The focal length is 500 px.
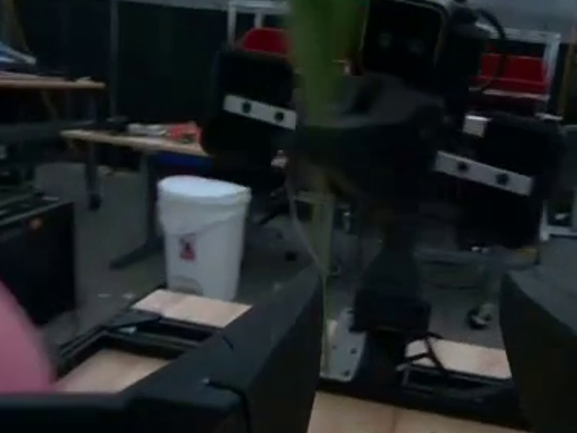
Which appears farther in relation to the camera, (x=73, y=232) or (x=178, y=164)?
(x=178, y=164)

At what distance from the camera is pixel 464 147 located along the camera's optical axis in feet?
0.78

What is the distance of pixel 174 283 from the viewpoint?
2709 mm

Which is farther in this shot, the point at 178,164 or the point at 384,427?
the point at 178,164

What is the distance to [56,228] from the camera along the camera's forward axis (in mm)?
2415

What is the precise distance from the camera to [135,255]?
3194mm

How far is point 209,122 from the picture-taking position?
292 mm

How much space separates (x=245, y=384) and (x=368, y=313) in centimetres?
52.2

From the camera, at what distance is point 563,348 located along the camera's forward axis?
7.3 centimetres

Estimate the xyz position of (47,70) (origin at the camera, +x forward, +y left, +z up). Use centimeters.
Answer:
(410.7, 179.4, 110.9)

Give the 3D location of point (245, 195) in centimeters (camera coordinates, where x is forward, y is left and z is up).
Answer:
(257.6, 20.4, 10.5)

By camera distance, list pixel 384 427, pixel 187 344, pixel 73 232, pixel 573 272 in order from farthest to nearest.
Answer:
1. pixel 573 272
2. pixel 73 232
3. pixel 187 344
4. pixel 384 427

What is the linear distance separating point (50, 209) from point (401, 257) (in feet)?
7.04

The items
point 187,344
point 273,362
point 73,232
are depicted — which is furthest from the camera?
point 73,232

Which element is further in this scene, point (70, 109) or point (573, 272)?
point (70, 109)

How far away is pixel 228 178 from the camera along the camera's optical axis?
2.86m

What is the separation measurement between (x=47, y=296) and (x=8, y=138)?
1.53 meters

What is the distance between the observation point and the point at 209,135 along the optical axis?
296mm

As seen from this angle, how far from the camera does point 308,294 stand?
93mm

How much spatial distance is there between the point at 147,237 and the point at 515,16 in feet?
11.83

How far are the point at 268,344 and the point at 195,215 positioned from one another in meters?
2.48

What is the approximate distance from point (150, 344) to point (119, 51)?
4154mm

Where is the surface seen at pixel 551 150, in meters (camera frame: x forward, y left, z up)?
(0.217, -0.122, 0.031)
